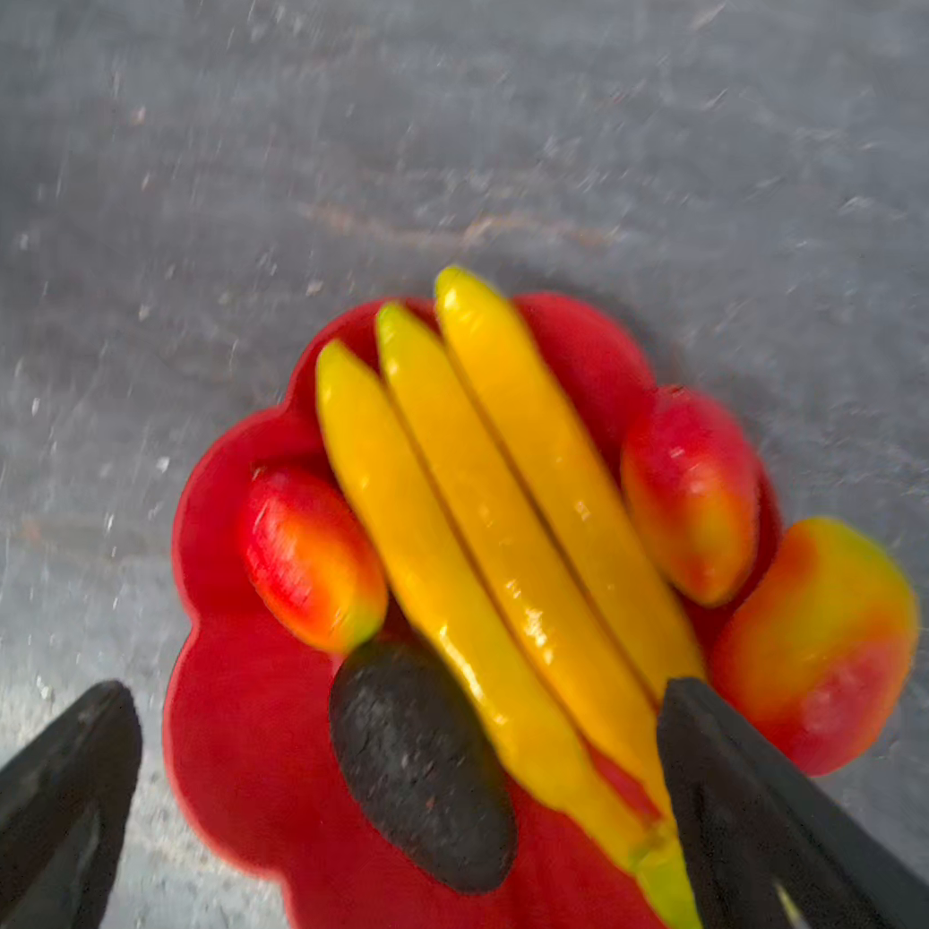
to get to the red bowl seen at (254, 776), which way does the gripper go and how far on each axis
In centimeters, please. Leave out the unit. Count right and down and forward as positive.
-5.4, +14.4, +8.2
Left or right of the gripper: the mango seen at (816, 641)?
right
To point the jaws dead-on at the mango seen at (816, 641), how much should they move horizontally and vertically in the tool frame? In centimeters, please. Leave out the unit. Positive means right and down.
+14.1, +7.5
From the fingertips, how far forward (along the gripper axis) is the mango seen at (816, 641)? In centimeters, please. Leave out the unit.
8.0
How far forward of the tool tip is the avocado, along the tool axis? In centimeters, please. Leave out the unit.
7.7
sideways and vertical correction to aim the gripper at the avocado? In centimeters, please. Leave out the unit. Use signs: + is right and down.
+0.8, +12.6
